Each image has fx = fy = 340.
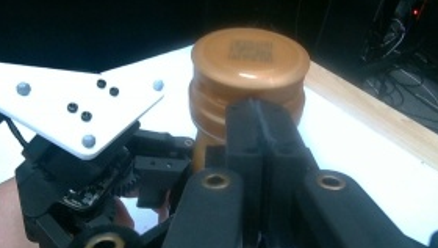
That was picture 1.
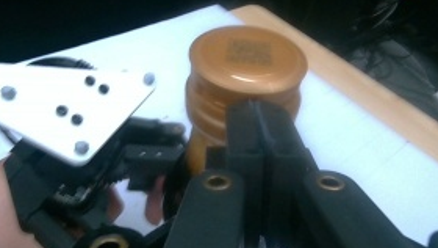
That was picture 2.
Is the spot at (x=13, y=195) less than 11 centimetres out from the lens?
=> No
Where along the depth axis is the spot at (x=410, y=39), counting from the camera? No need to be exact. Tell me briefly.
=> The depth is 187 centimetres.
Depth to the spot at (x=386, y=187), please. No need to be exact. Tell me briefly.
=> About 38 centimetres.
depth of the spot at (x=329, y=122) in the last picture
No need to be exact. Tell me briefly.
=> Approximately 44 centimetres.
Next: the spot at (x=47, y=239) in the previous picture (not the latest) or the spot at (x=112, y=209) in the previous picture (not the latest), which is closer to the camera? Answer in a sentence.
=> It's the spot at (x=47, y=239) in the previous picture (not the latest).
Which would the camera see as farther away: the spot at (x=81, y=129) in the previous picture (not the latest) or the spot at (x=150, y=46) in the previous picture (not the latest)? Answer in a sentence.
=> It would be the spot at (x=150, y=46) in the previous picture (not the latest).
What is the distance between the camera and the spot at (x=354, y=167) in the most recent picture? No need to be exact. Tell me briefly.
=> Approximately 39 centimetres.
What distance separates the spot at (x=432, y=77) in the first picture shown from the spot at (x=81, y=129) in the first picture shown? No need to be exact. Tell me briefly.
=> That's roughly 209 centimetres.
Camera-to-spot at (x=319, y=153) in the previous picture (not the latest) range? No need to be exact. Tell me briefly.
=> Depth: 42 centimetres.
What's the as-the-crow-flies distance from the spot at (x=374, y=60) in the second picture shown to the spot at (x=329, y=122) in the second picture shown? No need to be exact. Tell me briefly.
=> 154 centimetres or so.
